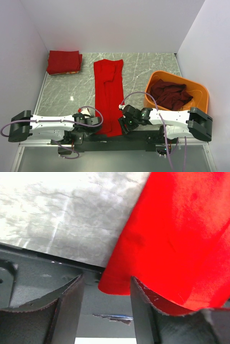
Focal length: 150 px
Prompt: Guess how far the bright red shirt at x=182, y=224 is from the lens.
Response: 141mm

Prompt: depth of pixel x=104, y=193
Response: 112mm

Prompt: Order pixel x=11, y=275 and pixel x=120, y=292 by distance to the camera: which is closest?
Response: pixel x=11, y=275

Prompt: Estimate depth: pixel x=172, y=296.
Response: 192mm

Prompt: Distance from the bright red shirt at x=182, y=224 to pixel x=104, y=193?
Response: 79mm

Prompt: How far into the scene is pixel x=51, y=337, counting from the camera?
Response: 72mm

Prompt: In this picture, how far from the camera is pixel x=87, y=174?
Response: 102mm

